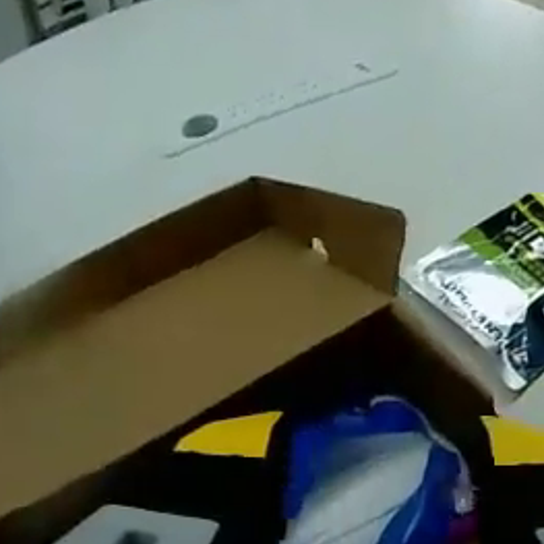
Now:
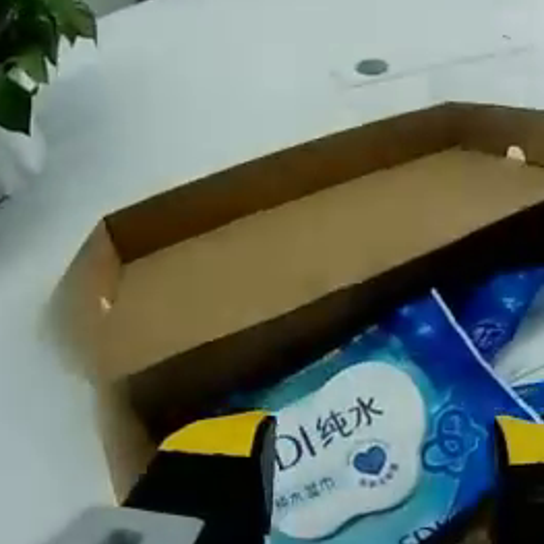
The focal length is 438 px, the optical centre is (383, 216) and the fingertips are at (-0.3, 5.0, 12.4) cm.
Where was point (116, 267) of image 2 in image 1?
out of view
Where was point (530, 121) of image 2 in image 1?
[331, 207]
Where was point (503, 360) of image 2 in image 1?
[298, 528]
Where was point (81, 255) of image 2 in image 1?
out of view
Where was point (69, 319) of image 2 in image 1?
out of view
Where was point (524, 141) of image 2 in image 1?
[326, 234]
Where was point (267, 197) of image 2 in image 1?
[84, 306]
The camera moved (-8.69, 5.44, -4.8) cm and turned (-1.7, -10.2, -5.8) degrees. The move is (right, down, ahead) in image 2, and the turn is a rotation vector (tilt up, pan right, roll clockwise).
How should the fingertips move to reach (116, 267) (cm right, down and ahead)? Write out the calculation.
Match in image 1: out of view, so can't triangulate
Estimated depth ≈ 26.2 cm
Right of the camera ≈ -18.5 cm
Down from the camera ≈ 3.5 cm
Offset = (right, down, depth) − fingertips = (-18.5, 3.5, 26.2) − (-0.3, 5.0, 12.4) = (-18.2, -1.5, 13.8) cm
Between the fingers? no
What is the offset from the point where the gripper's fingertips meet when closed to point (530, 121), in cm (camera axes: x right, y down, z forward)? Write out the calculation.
Match in image 1: (331, 207)
Lens distortion: too large to triangulate
Estimated depth ≈ 28.8 cm
Right of the camera ≈ 10.3 cm
Down from the camera ≈ -6.7 cm
Offset = (right, down, depth) − fingertips = (10.3, -6.7, 28.8) − (-0.3, 5.0, 12.4) = (10.6, -11.7, 16.4) cm
Between the fingers? no
